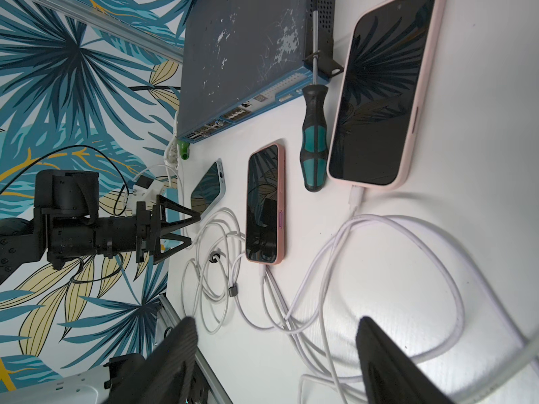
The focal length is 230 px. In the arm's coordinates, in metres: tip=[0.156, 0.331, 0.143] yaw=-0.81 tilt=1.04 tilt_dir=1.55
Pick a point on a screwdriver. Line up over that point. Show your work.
Screwdriver: pixel (313, 156)
Where the gripper would land: (406, 290)
Error right in the image ≈ -0.066 m
Error up in the image ≈ 0.115 m
Image right, in the arm's axes = (cos(yaw), sin(yaw)) = (cos(-0.81), sin(-0.81)) = (0.689, -0.724)
Image up, in the arm's axes = (-sin(yaw), cos(yaw)) = (0.724, 0.689)
Move = error right · image right + error up · image up = -0.066 · (0.689, -0.724) + 0.115 · (0.724, 0.689) = (0.038, 0.127) m
Target = tip + move = (0.156, 0.331) + (0.038, 0.127) = (0.194, 0.458) m
Length of the move = √(0.038² + 0.127²) = 0.133 m
Lined up before moving (within 0.02 m)? 0.133 ≥ 0.02, so no
